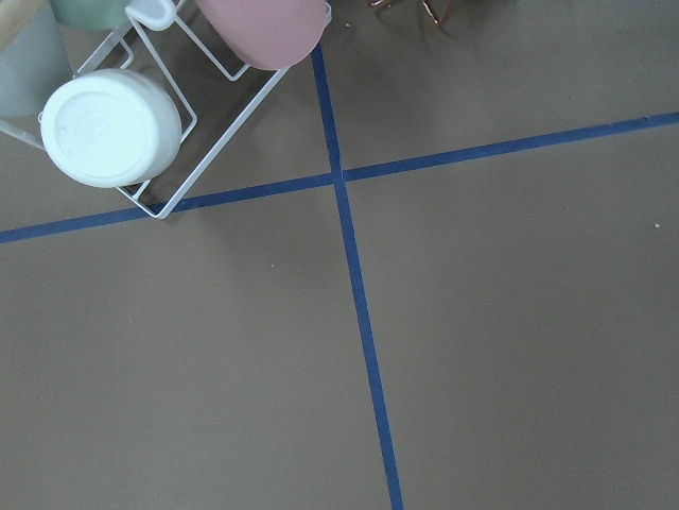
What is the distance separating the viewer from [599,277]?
1.367 feet

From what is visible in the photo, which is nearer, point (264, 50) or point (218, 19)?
point (218, 19)

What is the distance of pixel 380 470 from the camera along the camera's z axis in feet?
1.365

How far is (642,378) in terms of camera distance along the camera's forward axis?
1.364 ft

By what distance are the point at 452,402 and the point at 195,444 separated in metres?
0.220

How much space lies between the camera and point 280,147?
41.9cm

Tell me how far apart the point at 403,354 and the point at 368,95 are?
0.727 ft

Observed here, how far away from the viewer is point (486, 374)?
417mm

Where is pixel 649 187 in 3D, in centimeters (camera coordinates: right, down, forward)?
(26.3, -6.0, 41.7)

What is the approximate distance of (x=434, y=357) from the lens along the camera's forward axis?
16.42 inches

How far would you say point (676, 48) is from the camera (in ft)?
1.372

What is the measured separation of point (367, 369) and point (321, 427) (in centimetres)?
6.2

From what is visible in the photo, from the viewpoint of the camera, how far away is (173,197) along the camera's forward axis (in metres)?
0.409

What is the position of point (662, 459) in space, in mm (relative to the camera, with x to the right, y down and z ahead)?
(273, 171, 415)

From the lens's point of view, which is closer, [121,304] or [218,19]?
[218,19]

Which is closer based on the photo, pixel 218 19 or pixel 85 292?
pixel 218 19

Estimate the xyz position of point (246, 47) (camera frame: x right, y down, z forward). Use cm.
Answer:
(-6.3, -14.2, 33.3)

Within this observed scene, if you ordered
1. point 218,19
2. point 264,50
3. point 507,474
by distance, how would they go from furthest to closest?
point 507,474 → point 264,50 → point 218,19

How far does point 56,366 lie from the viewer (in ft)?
1.372

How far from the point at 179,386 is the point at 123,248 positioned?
0.126 metres

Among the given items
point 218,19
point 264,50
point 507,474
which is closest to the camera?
point 218,19

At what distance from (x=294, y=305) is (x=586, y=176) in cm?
27.0

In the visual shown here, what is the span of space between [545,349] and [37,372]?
1.415 ft
